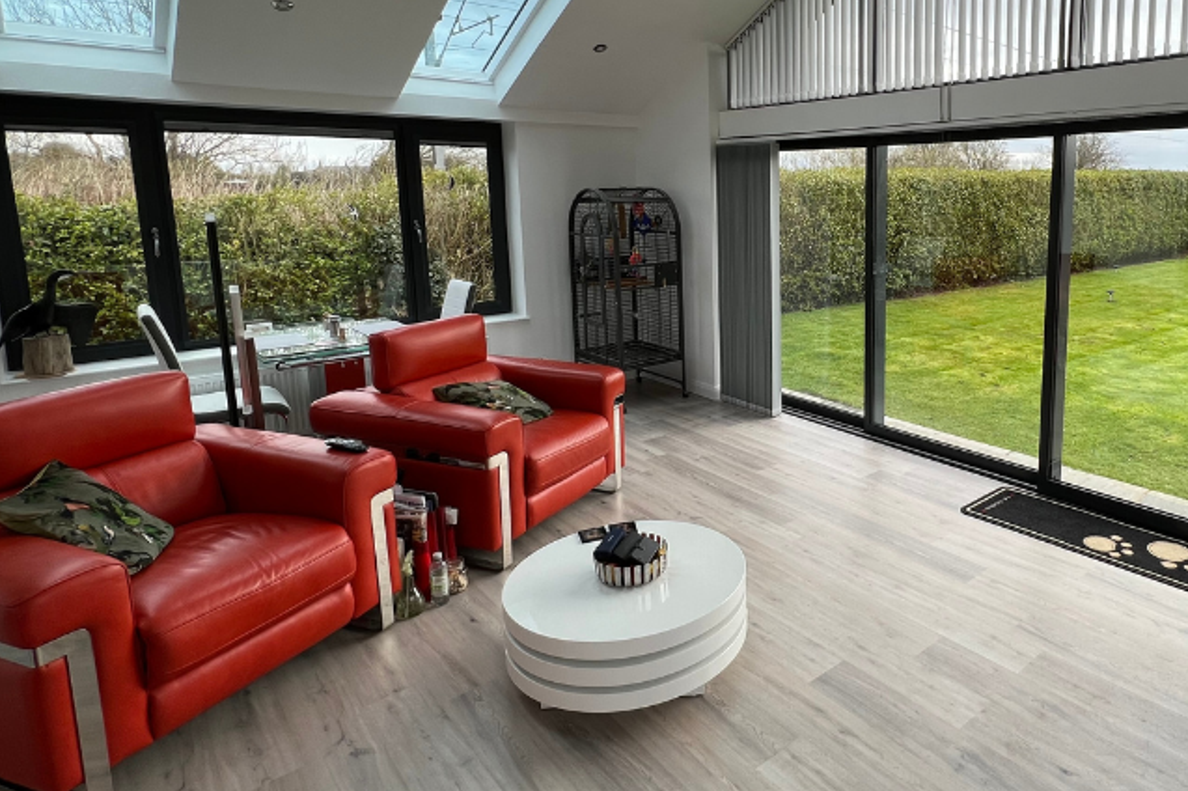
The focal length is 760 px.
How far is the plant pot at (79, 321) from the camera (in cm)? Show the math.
Edges: (76, 300), (76, 347)
Physical span ≈ 24.9 cm
Span in pixels = 347 - 300 = 47 px
Distance from the camera = focal length · physical span / span in pixels = 760 · 24.9 / 47 = 402.6 cm
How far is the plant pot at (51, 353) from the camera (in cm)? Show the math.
Edges: (22, 353), (72, 353)
Physical span ≈ 25.6 cm
Span in pixels = 72 - 22 = 50 px
Distance from the camera = focal length · physical span / span in pixels = 760 · 25.6 / 50 = 389.1 cm
